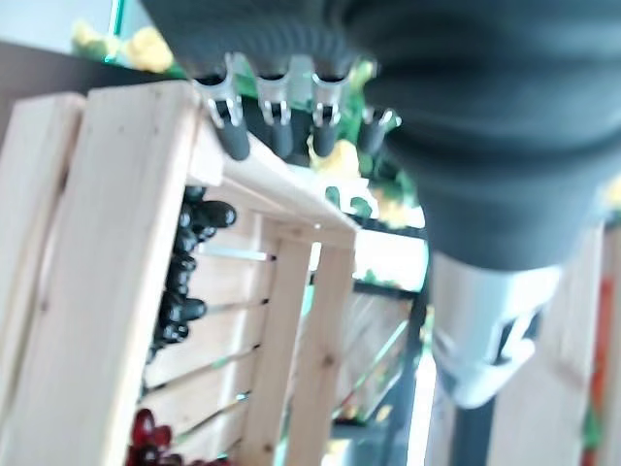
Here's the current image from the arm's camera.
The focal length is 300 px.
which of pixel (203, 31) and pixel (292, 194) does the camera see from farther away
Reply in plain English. Looks like pixel (292, 194).
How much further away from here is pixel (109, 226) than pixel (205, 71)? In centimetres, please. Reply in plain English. 2.6 centimetres behind.
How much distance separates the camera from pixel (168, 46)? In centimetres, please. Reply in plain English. That's 8.0 centimetres.
